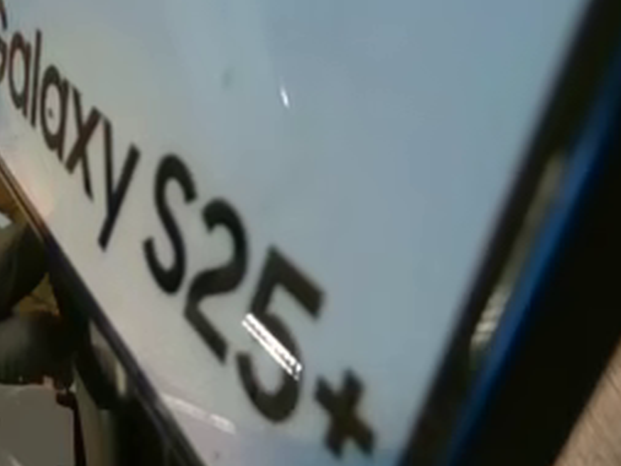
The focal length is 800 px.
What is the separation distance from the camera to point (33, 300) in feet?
5.653

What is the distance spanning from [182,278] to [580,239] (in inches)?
0.93

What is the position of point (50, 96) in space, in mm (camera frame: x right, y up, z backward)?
(-21, 11, -63)

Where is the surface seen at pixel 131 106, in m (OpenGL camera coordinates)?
(-0.012, 0.008, -0.051)

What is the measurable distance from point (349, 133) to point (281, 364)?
12 mm

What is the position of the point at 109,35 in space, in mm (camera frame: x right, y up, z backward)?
(-13, 13, -53)

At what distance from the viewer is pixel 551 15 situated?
0.028m

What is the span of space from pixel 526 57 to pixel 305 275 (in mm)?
14

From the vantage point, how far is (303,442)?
3.9cm

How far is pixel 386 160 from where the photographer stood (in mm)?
34

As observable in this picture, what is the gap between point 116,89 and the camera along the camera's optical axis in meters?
0.052

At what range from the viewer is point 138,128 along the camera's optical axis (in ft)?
0.165

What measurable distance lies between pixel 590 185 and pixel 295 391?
0.017m

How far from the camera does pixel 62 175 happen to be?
62 mm

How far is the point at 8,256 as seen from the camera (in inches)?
67.27

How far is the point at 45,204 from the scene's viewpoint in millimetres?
66
